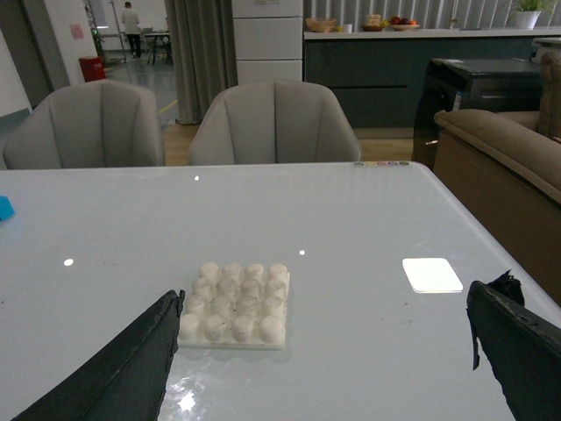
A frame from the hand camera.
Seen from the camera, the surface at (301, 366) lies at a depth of 38.1 centimetres.
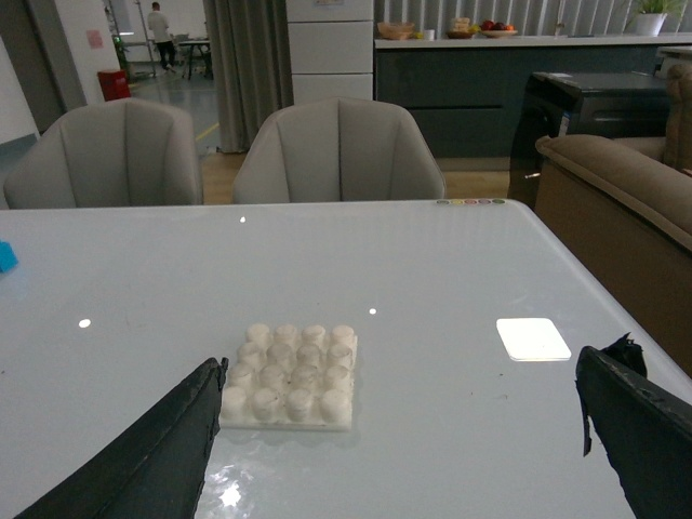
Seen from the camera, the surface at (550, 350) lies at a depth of 49.0 centimetres.
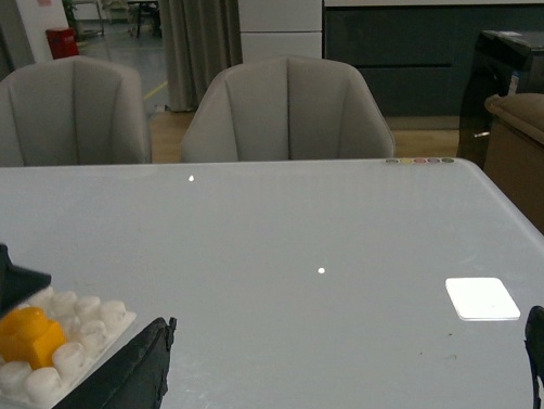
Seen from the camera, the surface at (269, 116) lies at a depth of 103.6 centimetres.
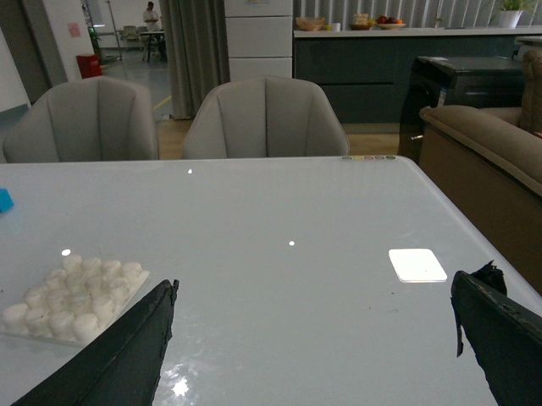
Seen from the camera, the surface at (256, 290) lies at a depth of 46.6 centimetres.
